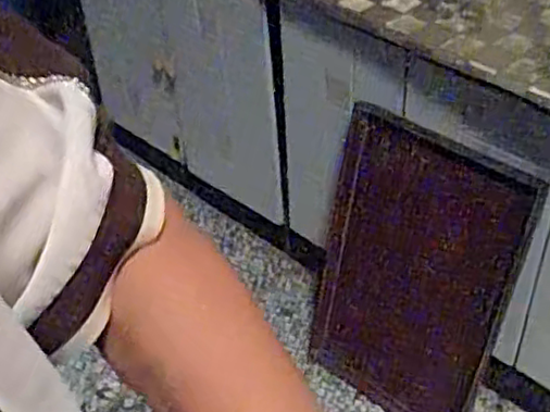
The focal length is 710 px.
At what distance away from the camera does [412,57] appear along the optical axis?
1.11 meters

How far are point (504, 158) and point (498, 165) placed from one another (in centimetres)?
2.6

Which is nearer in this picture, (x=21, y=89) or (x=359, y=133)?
(x=21, y=89)

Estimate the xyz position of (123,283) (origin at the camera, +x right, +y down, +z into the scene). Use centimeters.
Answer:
(-6.2, 3.2, 29.4)

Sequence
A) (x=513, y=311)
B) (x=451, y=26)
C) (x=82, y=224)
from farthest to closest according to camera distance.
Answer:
(x=513, y=311)
(x=451, y=26)
(x=82, y=224)

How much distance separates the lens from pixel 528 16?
1122mm

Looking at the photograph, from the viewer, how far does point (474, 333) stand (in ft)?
4.32

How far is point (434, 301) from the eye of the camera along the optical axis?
1331mm

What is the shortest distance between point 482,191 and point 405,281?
0.848 ft

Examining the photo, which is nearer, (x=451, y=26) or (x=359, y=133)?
(x=451, y=26)

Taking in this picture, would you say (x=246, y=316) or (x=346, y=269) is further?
(x=346, y=269)

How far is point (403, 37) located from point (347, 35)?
0.378 ft

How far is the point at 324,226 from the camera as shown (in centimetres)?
142.8

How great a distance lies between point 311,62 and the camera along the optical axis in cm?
128.5

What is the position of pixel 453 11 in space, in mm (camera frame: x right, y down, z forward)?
(293, -319, 1156)

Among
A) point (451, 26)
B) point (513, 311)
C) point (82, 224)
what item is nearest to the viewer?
point (82, 224)

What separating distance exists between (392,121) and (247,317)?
96.8cm

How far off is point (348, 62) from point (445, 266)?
410 millimetres

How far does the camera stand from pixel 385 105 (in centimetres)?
121.9

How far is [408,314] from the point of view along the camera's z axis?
1.36 meters

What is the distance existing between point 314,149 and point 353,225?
0.17 meters

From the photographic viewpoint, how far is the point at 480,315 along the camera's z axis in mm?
1295

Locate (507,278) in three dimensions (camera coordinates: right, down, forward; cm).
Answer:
(41.6, 13.0, 125.1)
